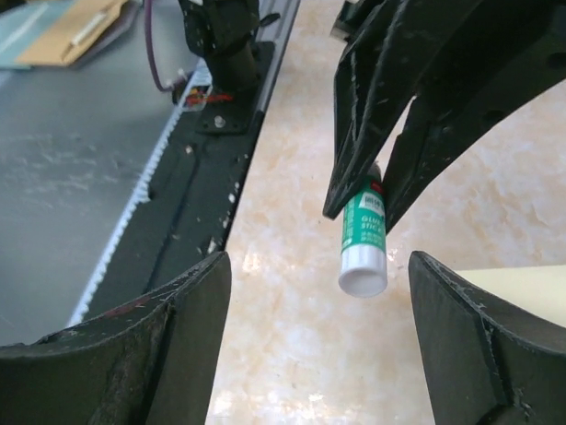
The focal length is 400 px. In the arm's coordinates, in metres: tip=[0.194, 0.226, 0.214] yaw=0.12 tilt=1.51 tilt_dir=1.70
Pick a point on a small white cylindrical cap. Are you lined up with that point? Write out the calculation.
Small white cylindrical cap: pixel (363, 259)
Going straight down, the gripper lands at: (346, 388)
Offset right in the image ≈ 0.017 m
Offset up in the image ≈ 0.004 m
Image right, in the arm's axes = (cos(yaw), sin(yaw)) = (cos(0.12), sin(0.12)) = (0.993, 0.120)
Image up, in the arm's axes = (-sin(yaw), cos(yaw)) = (-0.120, 0.993)
Move = offset right × image right + offset up × image up = 0.017 × (0.993, 0.120) + 0.004 × (-0.120, 0.993) = (0.016, 0.006) m
Goal = tip + move = (0.194, 0.226) + (0.016, 0.006) = (0.210, 0.232) m
Length of the move = √(0.016² + 0.006²) = 0.017 m
Lined up (within 0.02 m)? 0.017 < 0.02, so yes
